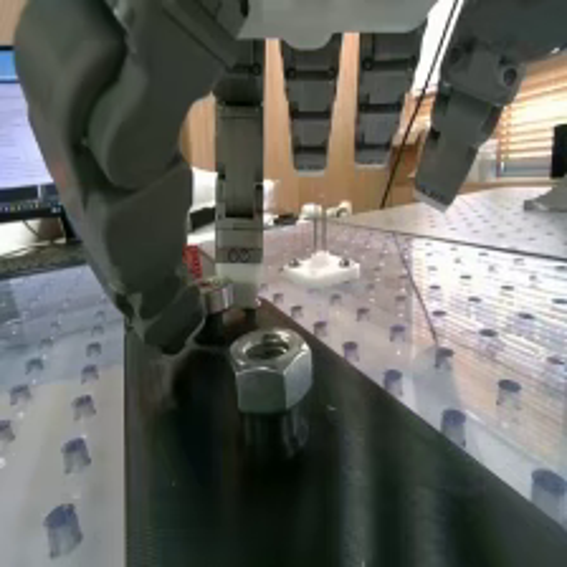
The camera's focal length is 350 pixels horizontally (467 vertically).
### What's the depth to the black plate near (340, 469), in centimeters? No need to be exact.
~7 centimeters

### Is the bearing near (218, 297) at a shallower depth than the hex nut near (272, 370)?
no

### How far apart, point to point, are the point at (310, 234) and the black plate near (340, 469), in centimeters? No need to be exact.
~33 centimeters

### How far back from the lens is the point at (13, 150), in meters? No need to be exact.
~0.86 meters

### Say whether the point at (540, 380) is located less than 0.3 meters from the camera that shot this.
yes

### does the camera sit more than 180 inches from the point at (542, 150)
no

